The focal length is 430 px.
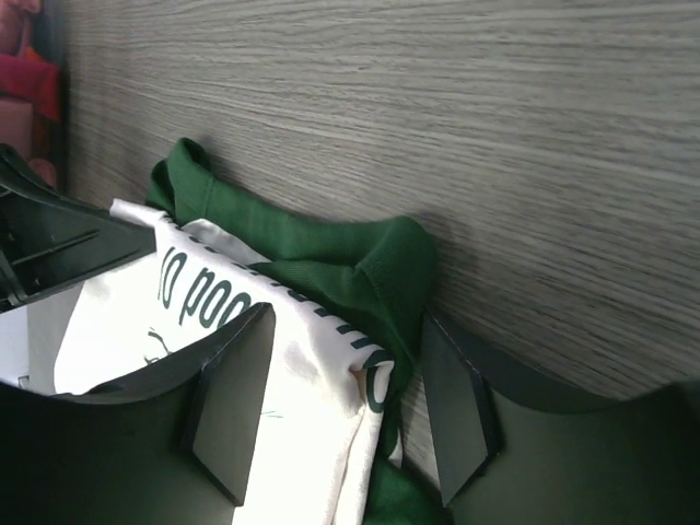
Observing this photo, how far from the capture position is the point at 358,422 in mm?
144

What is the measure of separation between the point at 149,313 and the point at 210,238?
0.173 feet

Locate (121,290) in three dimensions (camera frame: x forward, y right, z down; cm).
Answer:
(25.5, -13.8, 1.7)

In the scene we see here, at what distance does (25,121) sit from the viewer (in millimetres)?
385

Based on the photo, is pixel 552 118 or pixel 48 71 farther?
pixel 48 71

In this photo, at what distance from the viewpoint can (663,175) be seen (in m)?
0.102

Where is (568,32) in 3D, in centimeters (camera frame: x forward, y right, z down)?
(11.2, 5.7, -6.1)

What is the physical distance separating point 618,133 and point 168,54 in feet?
0.835

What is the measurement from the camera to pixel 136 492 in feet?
0.204

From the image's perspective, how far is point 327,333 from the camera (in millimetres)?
146

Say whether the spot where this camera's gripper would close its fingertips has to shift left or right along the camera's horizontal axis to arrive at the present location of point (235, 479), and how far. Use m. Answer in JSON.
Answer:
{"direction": "left", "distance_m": 0.025}

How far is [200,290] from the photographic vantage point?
192 mm

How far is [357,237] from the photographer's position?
0.165 m

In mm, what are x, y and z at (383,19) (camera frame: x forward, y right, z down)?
(152, 11, -87)

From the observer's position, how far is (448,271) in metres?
0.144

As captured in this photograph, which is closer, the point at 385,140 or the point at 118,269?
the point at 385,140

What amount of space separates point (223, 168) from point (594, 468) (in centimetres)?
22.0

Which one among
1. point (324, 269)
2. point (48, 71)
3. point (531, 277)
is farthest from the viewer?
point (48, 71)

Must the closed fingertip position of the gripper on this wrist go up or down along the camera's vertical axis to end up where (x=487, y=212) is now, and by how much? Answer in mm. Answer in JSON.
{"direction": "up", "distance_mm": 33}

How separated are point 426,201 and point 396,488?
0.335 ft

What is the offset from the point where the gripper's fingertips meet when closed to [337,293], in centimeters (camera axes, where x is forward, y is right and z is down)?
(0.0, -0.2, -0.7)

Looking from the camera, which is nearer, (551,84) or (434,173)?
(551,84)

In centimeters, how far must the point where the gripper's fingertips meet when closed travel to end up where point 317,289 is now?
1.6

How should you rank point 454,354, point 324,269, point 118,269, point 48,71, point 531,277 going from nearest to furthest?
point 454,354, point 531,277, point 324,269, point 118,269, point 48,71

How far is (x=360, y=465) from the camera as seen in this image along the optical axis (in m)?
0.148

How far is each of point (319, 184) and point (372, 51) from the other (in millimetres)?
55

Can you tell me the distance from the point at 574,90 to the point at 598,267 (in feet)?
0.156
